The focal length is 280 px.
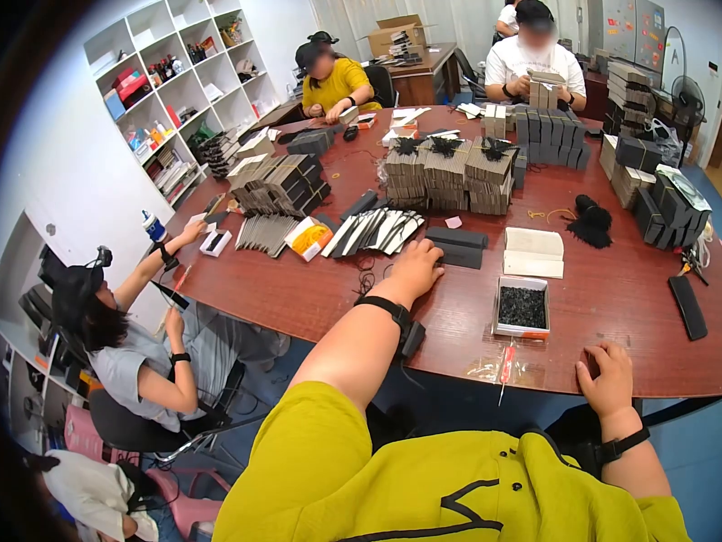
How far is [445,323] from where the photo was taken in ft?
1.614

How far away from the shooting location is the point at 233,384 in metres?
0.876

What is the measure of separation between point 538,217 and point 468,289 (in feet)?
0.929

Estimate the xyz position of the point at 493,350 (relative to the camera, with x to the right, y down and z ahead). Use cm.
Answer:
(22.8, 13.9, 43.1)

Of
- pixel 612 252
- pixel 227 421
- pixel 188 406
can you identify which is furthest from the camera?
pixel 227 421

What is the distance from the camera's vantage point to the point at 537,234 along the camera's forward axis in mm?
519

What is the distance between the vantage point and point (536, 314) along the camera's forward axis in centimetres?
43.3

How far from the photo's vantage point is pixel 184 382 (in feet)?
2.092

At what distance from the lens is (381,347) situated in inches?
15.43

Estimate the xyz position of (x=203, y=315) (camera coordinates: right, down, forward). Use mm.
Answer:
(-630, 163, 970)

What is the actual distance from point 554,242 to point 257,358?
1.207 meters

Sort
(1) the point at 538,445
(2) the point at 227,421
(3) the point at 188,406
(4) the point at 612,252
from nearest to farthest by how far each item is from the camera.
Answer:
1. (1) the point at 538,445
2. (4) the point at 612,252
3. (3) the point at 188,406
4. (2) the point at 227,421

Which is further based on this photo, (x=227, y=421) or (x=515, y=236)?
(x=227, y=421)

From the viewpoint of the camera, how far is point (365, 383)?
0.359m

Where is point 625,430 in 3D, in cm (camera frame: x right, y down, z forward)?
(38.6, 24.2, 22.0)

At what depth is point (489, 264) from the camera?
0.547 metres

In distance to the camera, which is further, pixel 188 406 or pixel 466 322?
pixel 188 406

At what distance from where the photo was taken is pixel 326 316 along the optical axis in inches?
22.96

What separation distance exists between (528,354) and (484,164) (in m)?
0.401

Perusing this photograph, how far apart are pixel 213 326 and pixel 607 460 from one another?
47.41 inches

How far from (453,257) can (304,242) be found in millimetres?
382

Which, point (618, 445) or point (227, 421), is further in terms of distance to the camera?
point (227, 421)

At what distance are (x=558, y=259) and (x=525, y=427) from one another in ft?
2.575
